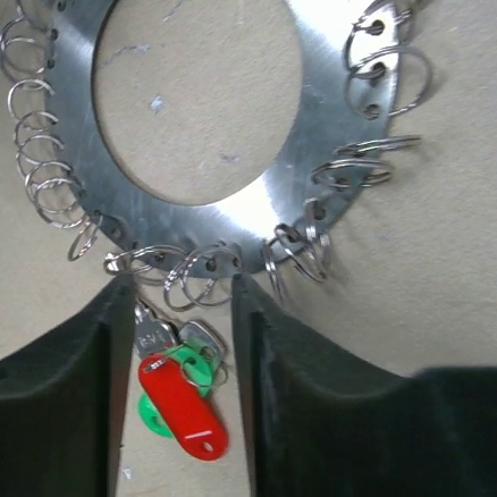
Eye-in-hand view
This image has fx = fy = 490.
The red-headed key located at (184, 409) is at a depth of 7.5 in.
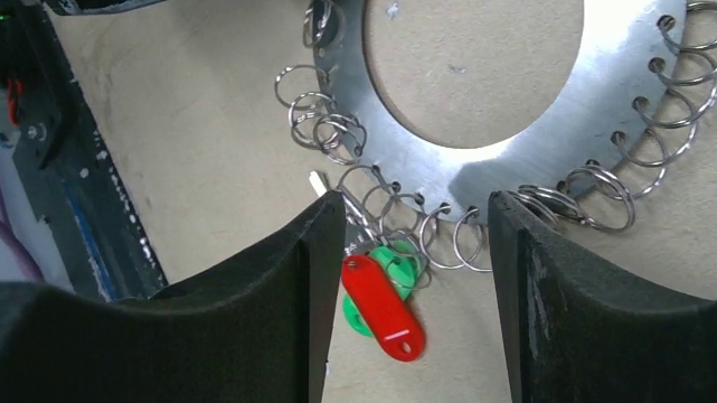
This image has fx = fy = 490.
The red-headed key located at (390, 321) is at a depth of 7.6 in.
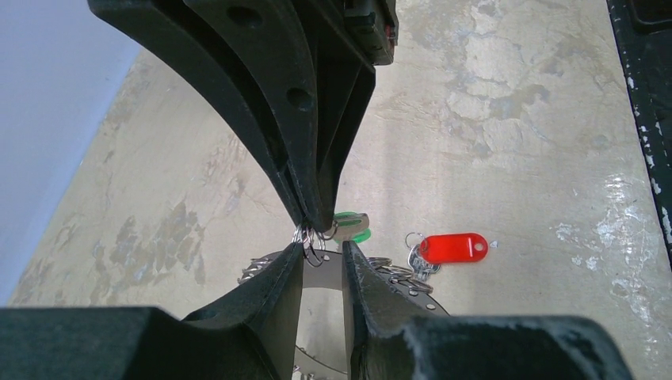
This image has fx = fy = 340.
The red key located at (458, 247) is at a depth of 9.9 in.
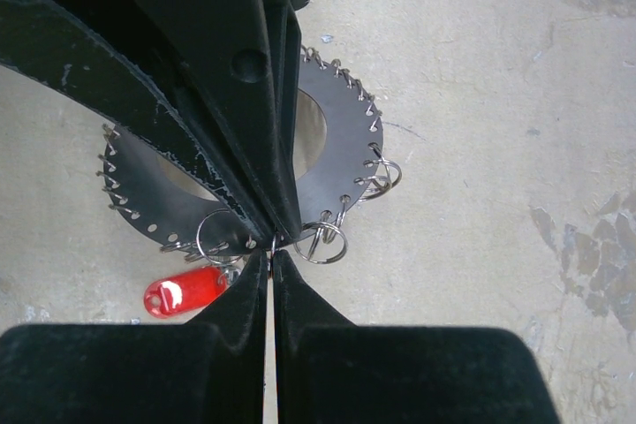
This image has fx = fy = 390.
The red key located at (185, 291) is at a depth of 8.8 in.
